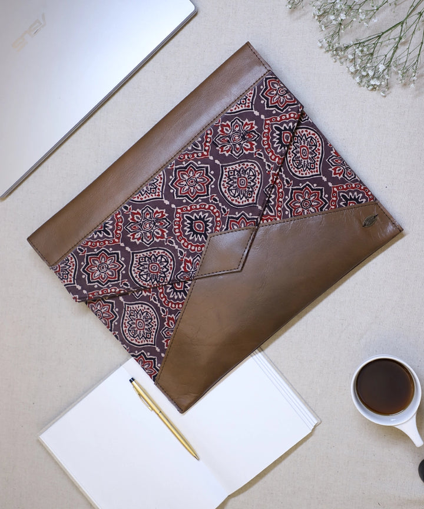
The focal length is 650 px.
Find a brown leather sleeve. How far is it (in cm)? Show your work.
Position in the image: (265, 292)
Endpoints: (155, 382), (376, 202)
Size in the image = sqrt((376 - 155)^2 + (382 - 202)^2) = 285 px
Physical size: about 35.4 cm
Depth = focal length * physical size / size in the image = 650 * 35.4 / 285 = 80.7 cm
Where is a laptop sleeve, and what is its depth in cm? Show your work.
Position in the image: (214, 228)
Endpoints: (105, 323), (320, 134)
Size in the image = sqrt((320 - 105)^2 + (323 - 134)^2) = 286 px
Physical size: about 35.4 cm
Depth = focal length * physical size / size in the image = 650 * 35.4 / 286 = 80.5 cm
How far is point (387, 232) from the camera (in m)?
0.804
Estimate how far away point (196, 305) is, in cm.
80.5
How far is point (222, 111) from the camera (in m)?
0.798
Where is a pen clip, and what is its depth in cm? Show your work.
Position in the image: (139, 393)
Endpoints: (130, 378), (151, 411)
Size in the image = sqrt((151 - 130)^2 + (411 - 378)^2) = 39 px
Physical size: about 5.0 cm
Depth = focal length * physical size / size in the image = 650 * 5.0 / 39 = 83.3 cm
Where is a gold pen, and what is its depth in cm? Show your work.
Position in the image: (161, 415)
Endpoints: (129, 379), (198, 458)
Size in the image = sqrt((198 - 129)^2 + (458 - 379)^2) = 105 px
Physical size: about 13.6 cm
Depth = focal length * physical size / size in the image = 650 * 13.6 / 105 = 84.2 cm
